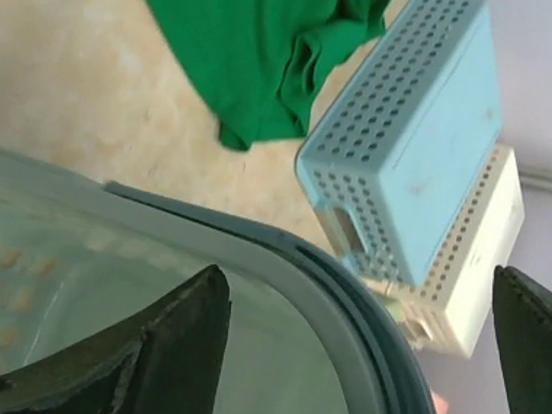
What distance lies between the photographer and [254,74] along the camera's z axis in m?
0.433

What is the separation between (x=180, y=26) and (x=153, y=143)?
8.0 centimetres

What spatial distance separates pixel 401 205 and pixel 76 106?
0.296m

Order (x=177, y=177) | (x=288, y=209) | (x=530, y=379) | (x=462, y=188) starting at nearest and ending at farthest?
(x=530, y=379) < (x=177, y=177) < (x=288, y=209) < (x=462, y=188)

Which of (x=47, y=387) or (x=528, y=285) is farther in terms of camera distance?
(x=528, y=285)

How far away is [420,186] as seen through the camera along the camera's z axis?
547mm

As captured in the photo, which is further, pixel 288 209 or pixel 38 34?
pixel 288 209

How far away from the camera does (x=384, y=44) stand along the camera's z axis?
58.7 centimetres

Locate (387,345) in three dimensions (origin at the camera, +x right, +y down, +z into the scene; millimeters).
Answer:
(25, 31, 127)

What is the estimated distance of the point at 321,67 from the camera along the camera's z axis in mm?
445

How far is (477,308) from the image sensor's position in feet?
2.629

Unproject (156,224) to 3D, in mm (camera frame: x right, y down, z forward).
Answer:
(-32, 5, 159)

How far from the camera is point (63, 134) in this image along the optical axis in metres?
0.349

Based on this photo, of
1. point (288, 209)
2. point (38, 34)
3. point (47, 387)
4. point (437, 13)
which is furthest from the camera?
point (437, 13)

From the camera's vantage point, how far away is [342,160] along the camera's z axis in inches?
19.76

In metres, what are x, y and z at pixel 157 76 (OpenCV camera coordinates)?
(-0.077, -0.087, 0.389)

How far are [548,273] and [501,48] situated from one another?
38.2 centimetres

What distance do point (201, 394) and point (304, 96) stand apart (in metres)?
0.380

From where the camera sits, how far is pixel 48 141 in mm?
343

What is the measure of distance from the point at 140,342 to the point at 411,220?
47.8 cm

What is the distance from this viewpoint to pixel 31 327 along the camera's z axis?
310 millimetres

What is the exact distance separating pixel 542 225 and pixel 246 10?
703 mm
